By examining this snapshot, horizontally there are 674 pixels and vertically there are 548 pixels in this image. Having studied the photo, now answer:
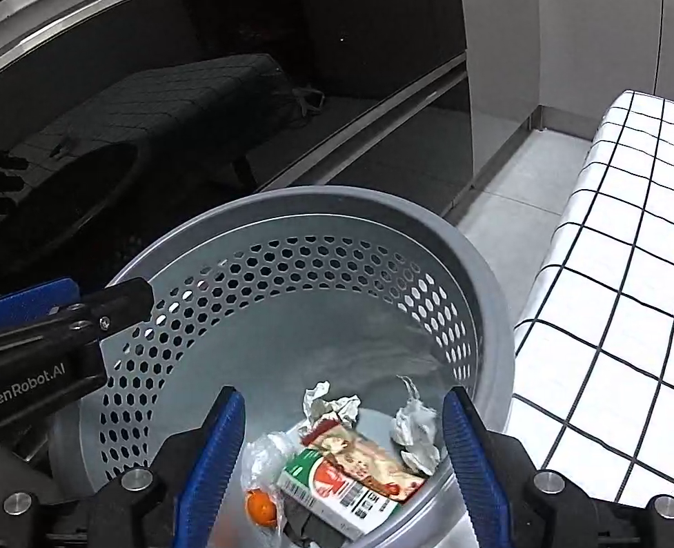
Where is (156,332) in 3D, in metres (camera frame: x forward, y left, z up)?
(0.302, 0.138, -0.043)

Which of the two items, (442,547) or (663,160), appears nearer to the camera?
(442,547)

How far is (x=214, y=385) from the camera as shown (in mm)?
342

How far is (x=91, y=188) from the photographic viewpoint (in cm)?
30.7

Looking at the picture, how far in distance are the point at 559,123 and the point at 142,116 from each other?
47.21 inches

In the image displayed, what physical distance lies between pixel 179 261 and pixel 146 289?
0.137 meters

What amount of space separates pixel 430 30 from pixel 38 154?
0.575 meters

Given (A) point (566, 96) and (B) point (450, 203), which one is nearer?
(B) point (450, 203)

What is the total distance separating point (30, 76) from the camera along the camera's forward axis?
0.229 metres

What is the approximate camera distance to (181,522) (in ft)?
0.215

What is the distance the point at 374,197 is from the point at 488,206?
0.767 metres

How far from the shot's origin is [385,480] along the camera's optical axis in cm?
33.6

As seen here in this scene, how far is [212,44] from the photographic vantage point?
340 millimetres

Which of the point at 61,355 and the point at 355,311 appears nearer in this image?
the point at 61,355

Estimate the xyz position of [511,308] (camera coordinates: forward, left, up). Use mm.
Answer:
(739, -324, -62)

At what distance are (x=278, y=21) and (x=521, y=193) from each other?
0.781 m

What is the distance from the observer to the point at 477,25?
2.256 ft

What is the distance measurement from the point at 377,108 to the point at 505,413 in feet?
1.603

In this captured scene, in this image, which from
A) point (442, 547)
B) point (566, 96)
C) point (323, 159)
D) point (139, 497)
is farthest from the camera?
point (566, 96)

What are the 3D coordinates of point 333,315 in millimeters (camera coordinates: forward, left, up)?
(355, 3, -34)

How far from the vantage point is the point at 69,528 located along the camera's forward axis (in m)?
0.060

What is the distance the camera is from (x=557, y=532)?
5.7 cm

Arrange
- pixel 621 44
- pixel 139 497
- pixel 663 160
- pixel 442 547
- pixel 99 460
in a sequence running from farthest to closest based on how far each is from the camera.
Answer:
pixel 621 44 → pixel 663 160 → pixel 99 460 → pixel 442 547 → pixel 139 497
